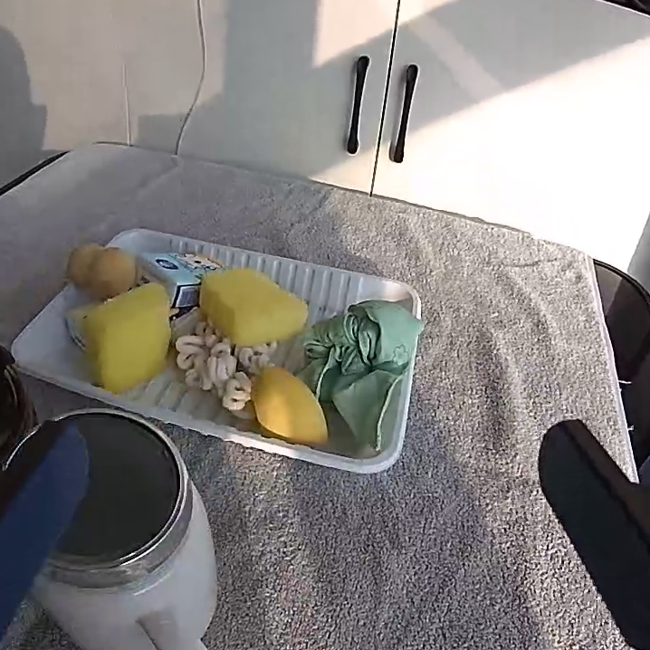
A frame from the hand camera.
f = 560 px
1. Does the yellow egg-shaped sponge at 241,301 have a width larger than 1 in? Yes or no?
yes
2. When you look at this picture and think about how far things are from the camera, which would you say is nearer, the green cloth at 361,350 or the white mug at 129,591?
the white mug
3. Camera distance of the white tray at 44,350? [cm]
around 37.8 cm
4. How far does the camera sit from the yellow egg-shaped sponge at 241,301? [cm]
around 37.8 cm
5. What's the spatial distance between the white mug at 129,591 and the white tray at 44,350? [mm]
around 254 mm
